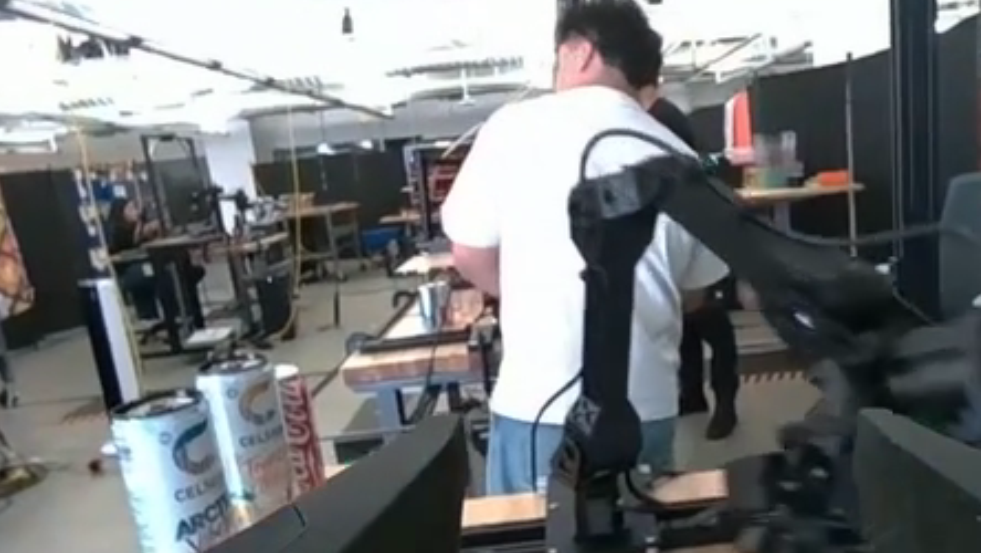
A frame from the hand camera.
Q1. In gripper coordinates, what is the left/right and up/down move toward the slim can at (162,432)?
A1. The gripper should go 284 mm to the left and 160 mm down.

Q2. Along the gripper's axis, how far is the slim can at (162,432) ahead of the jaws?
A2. Estimated 298 mm.

